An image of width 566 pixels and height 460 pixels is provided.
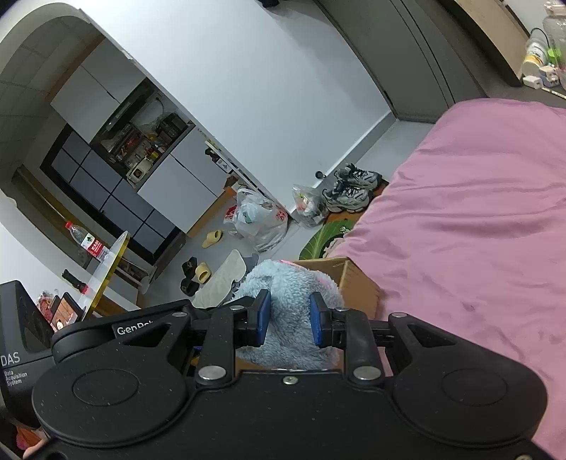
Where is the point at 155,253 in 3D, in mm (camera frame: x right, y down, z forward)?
(-1588, 231, 2836)

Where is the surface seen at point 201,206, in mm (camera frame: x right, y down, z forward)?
(-835, -263, 2396)

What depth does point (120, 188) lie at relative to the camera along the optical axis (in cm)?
242.3

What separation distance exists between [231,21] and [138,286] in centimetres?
269.3

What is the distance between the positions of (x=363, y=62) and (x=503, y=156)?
4.162 feet

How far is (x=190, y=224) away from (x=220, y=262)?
0.87 meters

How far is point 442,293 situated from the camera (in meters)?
0.28

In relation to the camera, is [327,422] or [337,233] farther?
[337,233]

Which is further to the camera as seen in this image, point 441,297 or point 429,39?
point 429,39

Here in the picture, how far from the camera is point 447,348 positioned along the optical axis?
0.198 ft

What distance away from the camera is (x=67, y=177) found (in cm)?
210.6

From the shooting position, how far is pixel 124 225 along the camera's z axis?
8.455ft

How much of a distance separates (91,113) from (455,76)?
273.9 cm

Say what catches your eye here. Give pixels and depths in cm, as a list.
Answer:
- open brown cardboard box (353,283): 28.8 cm
- pink-sheeted bed (477,226): 28.0 cm

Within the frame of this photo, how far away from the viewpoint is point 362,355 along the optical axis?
65 millimetres

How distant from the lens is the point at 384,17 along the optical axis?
0.83 m

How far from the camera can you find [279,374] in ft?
0.19

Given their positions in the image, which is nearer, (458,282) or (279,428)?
(279,428)
